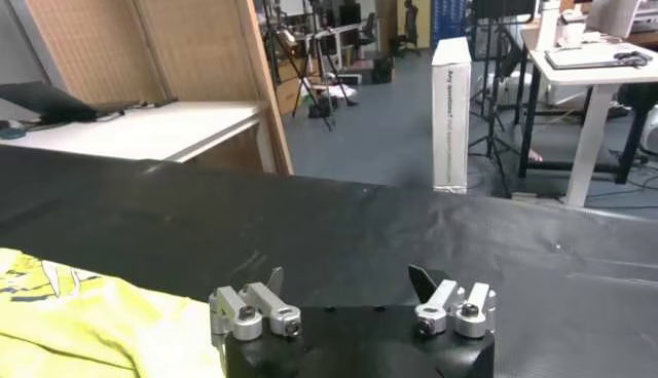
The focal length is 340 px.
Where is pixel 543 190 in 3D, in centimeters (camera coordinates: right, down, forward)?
(119.9, -2.2, 189.7)

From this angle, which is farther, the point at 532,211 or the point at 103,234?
the point at 103,234

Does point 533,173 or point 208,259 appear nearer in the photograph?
point 208,259

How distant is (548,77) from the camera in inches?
41.40

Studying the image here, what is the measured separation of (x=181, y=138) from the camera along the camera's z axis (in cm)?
105.2

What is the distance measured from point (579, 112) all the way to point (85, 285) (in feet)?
11.085

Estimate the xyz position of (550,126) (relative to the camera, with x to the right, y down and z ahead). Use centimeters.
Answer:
(176.7, -54.4, 270.0)

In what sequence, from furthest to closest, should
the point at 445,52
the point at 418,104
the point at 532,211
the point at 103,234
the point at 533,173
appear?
the point at 418,104 > the point at 533,173 > the point at 445,52 > the point at 103,234 > the point at 532,211

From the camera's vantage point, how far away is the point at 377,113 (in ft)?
12.191

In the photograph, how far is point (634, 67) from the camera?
101.8cm

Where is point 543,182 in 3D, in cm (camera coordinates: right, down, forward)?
(124.5, -7.1, 196.9)

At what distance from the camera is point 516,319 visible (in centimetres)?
32.6

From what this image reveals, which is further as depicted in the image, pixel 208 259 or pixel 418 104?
pixel 418 104

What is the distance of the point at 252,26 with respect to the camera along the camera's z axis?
1.102 metres

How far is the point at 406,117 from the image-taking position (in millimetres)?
3483

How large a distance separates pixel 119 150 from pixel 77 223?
1.541 ft

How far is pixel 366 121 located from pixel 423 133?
2.272ft

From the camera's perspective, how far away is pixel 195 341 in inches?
13.49

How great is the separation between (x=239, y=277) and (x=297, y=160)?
8.214 feet

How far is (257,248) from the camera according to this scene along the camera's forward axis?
48.4 cm

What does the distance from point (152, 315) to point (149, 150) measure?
2.409 feet

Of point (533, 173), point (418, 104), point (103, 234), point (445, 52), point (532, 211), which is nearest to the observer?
point (532, 211)

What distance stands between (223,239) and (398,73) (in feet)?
17.732
